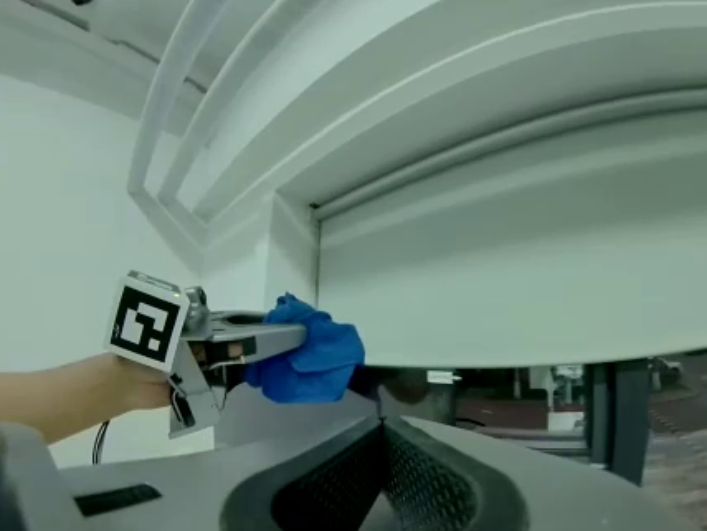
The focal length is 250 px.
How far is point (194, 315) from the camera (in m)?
0.213
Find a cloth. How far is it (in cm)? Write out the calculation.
Location: (308, 349)
Edges: (283, 403), (328, 312)
Size in pixels = √((328 - 283)² + (403 - 312)²) = 102 px
Real size ≈ 11.7 cm
Distance from the camera = focal length × real size / size in pixels = 250 × 11.7 / 102 = 28.7 cm
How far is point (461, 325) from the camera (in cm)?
60.9
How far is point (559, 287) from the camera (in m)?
0.482
